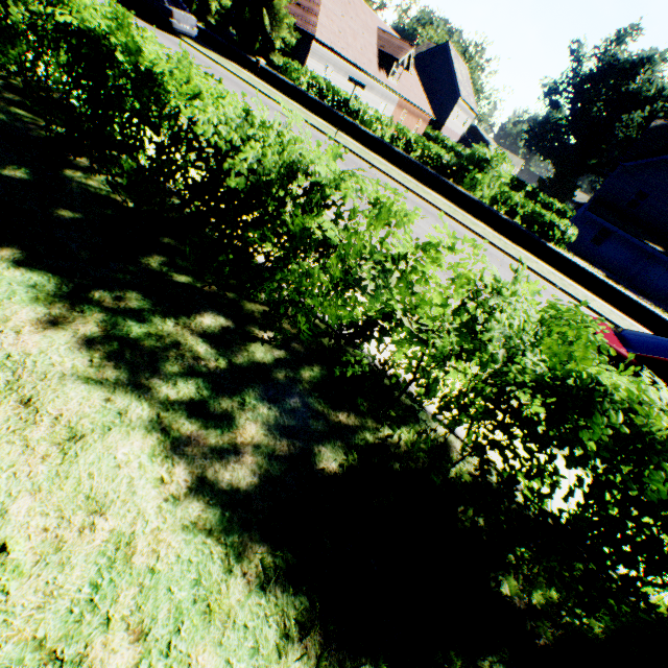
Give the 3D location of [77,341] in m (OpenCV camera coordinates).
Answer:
(-2.03, 0.06, 2.64)

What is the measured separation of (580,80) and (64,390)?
277 feet

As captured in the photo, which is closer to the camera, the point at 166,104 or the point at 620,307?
the point at 166,104

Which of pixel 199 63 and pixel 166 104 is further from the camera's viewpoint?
pixel 199 63

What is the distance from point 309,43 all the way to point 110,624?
2974 centimetres

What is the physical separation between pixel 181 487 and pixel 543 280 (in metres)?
14.4

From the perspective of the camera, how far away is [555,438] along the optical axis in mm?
2260

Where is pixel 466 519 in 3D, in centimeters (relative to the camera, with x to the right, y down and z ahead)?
(117, 164, 296)

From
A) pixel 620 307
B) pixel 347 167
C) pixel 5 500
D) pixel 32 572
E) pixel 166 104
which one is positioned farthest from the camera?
pixel 620 307

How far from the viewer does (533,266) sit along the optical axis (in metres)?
13.6

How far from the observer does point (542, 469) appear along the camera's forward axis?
2500 mm

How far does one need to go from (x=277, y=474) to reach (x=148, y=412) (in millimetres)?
1059

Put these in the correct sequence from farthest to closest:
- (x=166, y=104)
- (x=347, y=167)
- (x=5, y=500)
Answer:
(x=347, y=167) → (x=166, y=104) → (x=5, y=500)

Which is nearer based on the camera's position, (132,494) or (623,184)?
(132,494)

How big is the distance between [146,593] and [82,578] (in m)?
0.32

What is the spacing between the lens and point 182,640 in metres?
1.69

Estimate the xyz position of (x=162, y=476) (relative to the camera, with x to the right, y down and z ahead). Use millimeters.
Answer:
(-1130, 937, 2197)

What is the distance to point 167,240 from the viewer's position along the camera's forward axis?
417cm

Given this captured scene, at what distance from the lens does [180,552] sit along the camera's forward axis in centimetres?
194

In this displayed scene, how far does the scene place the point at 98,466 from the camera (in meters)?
2.09

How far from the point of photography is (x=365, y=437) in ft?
10.5

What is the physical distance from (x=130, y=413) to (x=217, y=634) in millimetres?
1468

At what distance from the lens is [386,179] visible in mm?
14547
